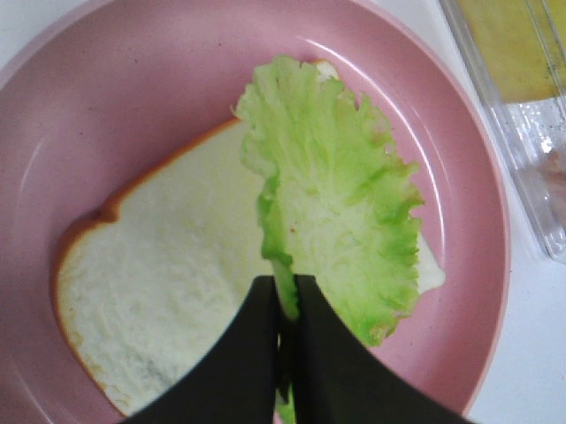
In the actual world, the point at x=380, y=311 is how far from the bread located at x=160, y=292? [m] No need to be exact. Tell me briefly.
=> My estimate is 0.08 m.
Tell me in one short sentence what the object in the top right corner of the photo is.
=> It is a clear plastic container with something yellow inside.
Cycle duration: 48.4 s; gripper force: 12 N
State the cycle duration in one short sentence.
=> The cycle duration is 48.4 s.
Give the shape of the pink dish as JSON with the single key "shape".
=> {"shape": "round"}
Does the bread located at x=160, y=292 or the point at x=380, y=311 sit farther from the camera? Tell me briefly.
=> I think the point at x=380, y=311.
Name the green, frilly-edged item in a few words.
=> A lettuce leaf
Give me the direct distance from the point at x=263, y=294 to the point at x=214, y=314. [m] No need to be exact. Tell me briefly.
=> Around 0.05 m.
